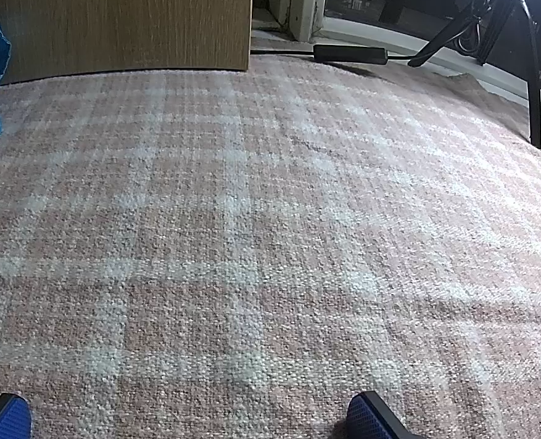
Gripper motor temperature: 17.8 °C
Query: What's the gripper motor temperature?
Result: The gripper motor is at 17.8 °C.
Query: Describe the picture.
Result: A pinkish plaid cloth covers a flat surface, with a wooden panel, a black cable and black tripod-like legs near a window at the back.
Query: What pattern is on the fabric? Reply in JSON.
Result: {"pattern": "plaid"}
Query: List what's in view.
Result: Cloth, wooden panel, black cable, black legs, window frame, gripper tips
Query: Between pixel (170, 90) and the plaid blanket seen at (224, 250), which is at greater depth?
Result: pixel (170, 90)
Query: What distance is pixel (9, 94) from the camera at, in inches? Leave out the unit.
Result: 10.1
